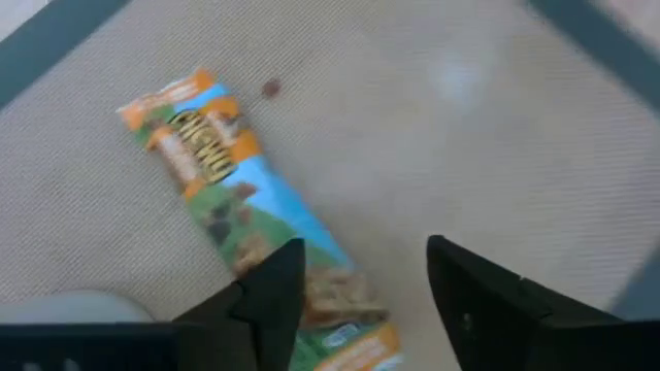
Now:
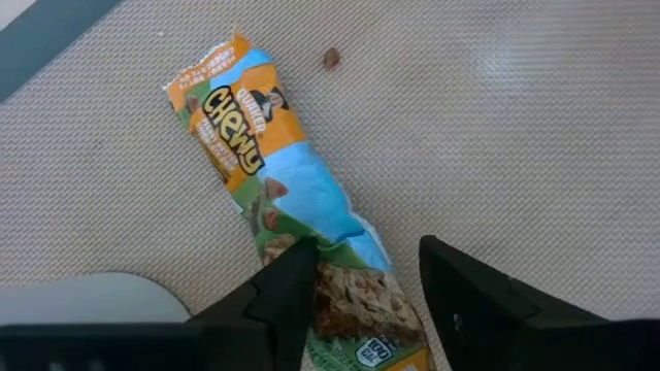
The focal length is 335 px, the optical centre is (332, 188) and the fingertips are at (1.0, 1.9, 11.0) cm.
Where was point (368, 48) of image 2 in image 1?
[303, 80]
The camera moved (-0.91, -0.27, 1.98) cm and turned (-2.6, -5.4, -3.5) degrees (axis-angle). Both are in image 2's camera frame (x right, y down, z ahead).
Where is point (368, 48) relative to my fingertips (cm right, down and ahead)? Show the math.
Match in image 1: (303, 80)
Lens distortion: small
With the camera's turn undone = (303, 80) rotated by (2.6, 5.4, 3.5) degrees = (342, 63)
Shift in x = 342 − 368 = -26 px
Pixels from centre = 342 − 332 = 10 px
Depth = (focal length × move right − pixels from centre × move ahead) ÷ shift = (335 × (-0.91) − 10 × 1.98) ÷ (-26) = (-304.85 − 19.8) ÷ (-26) = -324.65 ÷ (-26) = 12.5 cm
Right of the camera = (x − centre x) × depth ÷ focal length = (368 − 332) × 12.5 ÷ 335 = 1.3 cm
Down from the camera = (y − centre y) × depth ÷ focal length = (48 − 188) × 12.5 ÷ 335 = -5.2 cm
From the fingertips = (right, down, depth) − fingertips = (1.3, -5.2, 12.5) − (1.0, 1.9, 11.0) = (0.3, -7.1, 1.5) cm
If I closed now, would that point be between the fingertips? no
